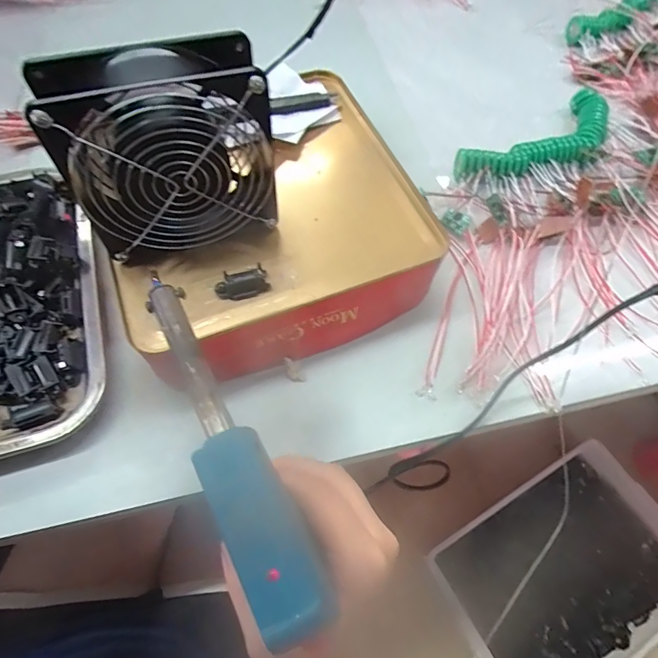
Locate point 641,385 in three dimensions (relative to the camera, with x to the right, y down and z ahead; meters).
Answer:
(0.249, 0.045, 0.347)

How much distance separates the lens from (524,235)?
16.11 inches

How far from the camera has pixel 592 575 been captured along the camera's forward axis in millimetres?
913

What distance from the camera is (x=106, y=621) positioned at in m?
0.40

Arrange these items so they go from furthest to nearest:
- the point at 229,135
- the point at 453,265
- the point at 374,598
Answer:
the point at 374,598
the point at 453,265
the point at 229,135

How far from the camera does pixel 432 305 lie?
0.38 m

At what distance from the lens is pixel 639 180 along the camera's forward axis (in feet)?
1.46

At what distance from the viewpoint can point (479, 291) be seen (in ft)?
1.25

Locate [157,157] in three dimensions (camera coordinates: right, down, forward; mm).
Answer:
(-96, -96, 244)

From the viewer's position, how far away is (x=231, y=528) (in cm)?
17.0

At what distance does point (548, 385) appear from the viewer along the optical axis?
34.4cm

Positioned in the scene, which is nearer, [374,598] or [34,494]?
[34,494]

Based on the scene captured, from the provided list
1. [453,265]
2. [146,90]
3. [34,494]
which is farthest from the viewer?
[453,265]

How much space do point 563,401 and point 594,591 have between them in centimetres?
83.2

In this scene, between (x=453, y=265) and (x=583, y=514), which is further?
(x=583, y=514)

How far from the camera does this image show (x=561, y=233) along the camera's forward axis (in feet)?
1.31

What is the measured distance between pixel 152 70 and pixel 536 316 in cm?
32.8

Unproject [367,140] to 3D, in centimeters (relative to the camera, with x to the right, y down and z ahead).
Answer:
(3.3, -16.4, 38.0)

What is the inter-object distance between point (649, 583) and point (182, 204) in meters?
1.15

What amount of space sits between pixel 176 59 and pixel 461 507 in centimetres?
92.3

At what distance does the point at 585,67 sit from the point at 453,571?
895 mm

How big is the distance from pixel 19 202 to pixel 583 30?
672 mm

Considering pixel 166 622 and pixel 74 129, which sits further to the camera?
pixel 166 622
